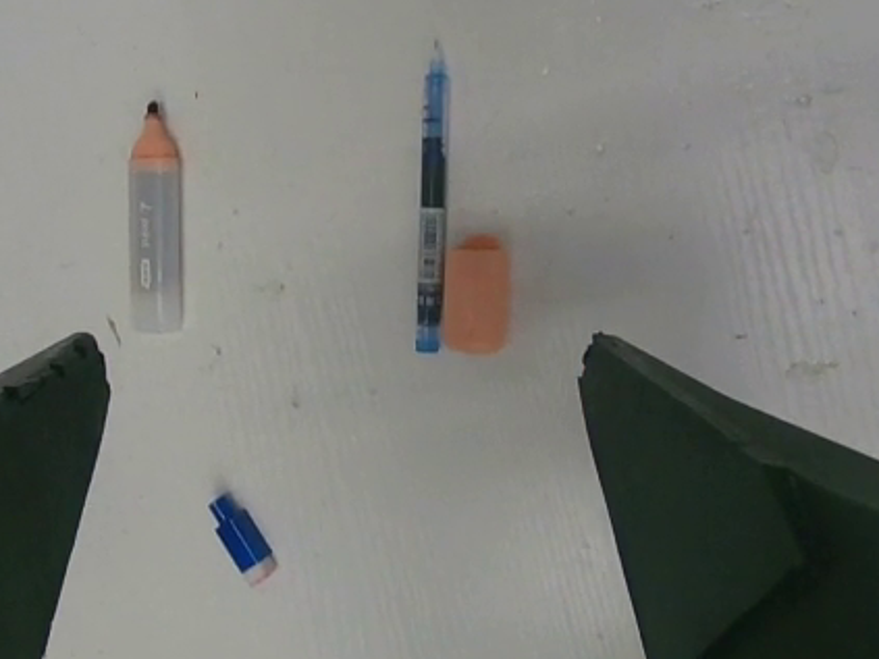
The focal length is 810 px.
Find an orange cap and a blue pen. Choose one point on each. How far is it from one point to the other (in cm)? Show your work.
Orange cap: at (476, 317), depth ≈ 30.4 cm
Blue pen: at (435, 92), depth ≈ 32.2 cm
Difference across the image ≈ 8.9 cm
Depth difference = 32.2 - 30.4 = 1.8 cm
Straight-line distance = √(difference across the image² + depth difference²) = √(8.9² + 1.8²) = 9.1 cm
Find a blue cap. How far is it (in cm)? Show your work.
Location: (235, 531)
Opposite edges: (216, 497), (265, 575)
Size in the image = √((265 - 216)² + (575 - 497)²) = 92 px
Physical size ≈ 4.0 cm
Depth = focal length · physical size / size in the image = 810 · 4.0 / 92 = 35.2 cm
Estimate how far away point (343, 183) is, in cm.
33.9
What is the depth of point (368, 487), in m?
0.341
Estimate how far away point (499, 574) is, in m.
0.322
